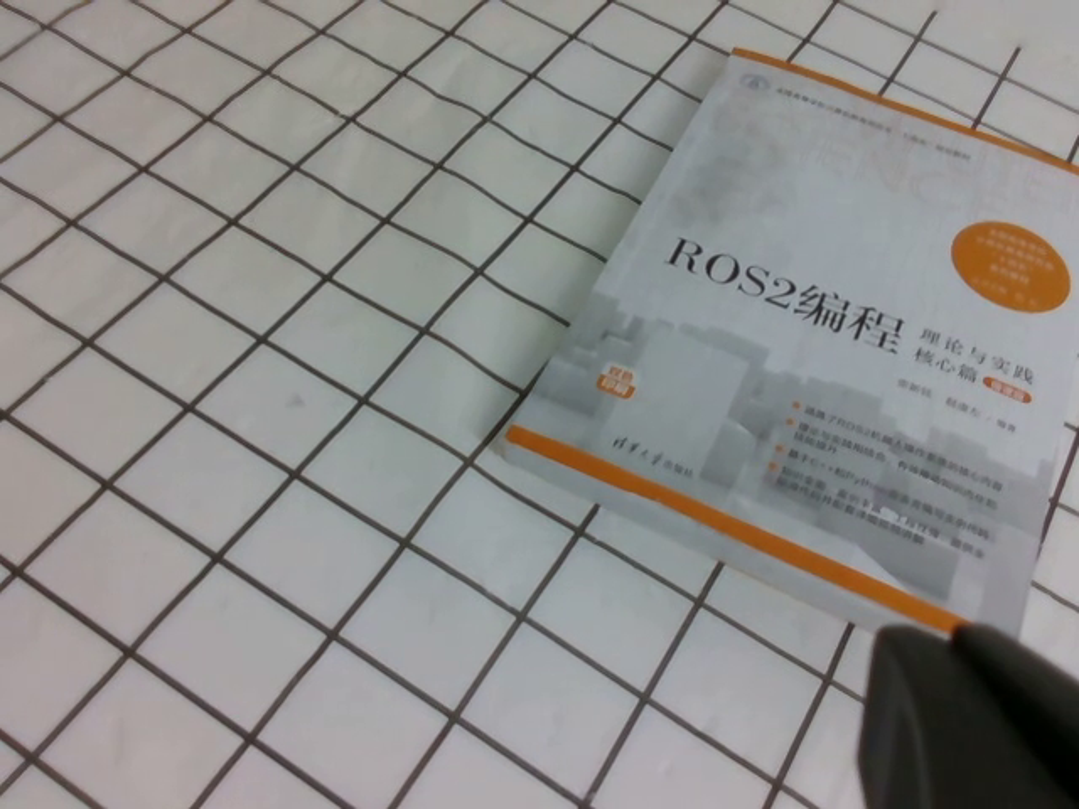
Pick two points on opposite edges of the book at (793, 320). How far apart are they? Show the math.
Physical size ≈ 18.6 cm
Opposite edges: (620, 246), (1058, 434)
Size in the image = √((1058 - 620)² + (434 - 246)²) = 477 px
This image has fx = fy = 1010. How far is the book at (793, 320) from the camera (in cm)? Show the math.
Depth = focal length × physical size / size in the image = 1010 × 18.6 / 477 = 39.4 cm
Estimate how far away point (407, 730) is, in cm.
32.1
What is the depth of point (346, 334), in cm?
40.1
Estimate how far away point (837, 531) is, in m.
0.36
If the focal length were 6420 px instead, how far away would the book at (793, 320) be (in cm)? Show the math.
Depth = focal length × physical size / size in the image = 6420 × 18.6 / 477 = 250.3 cm
